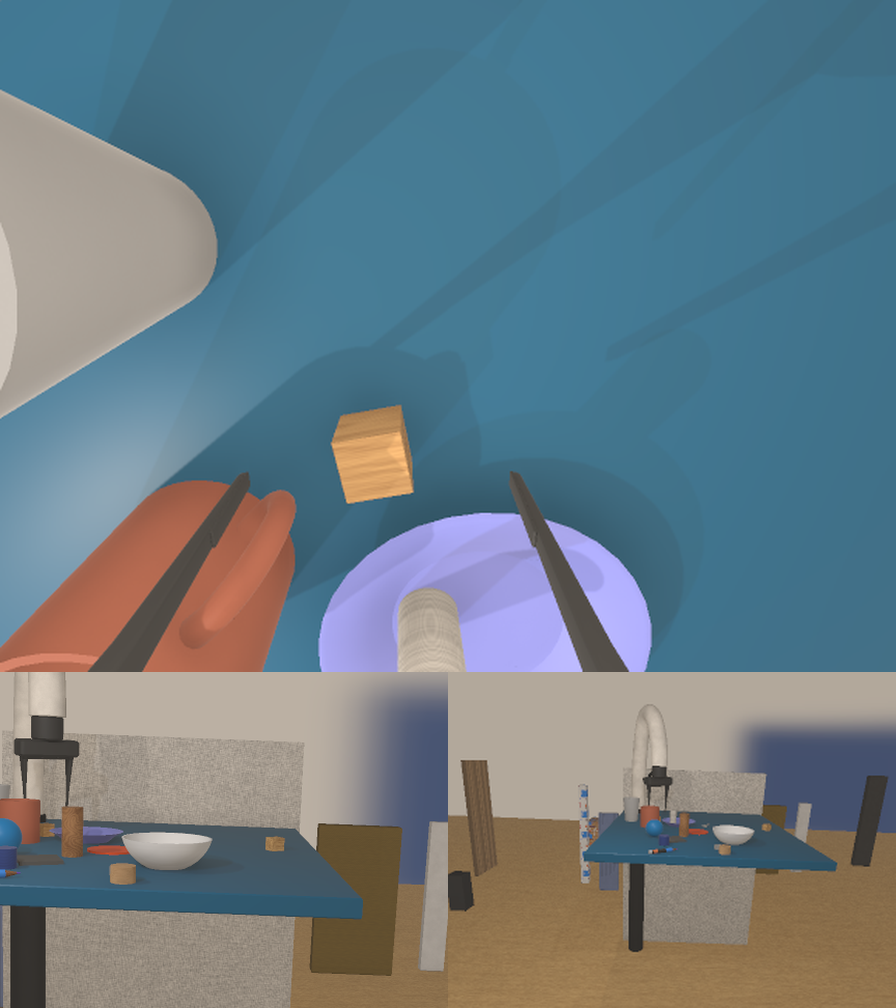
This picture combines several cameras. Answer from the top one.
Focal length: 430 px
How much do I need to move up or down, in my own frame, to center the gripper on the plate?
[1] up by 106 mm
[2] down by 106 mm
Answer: 2
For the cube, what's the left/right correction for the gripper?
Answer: left by 3 mm
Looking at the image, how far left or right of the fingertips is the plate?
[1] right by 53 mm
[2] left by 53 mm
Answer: 1
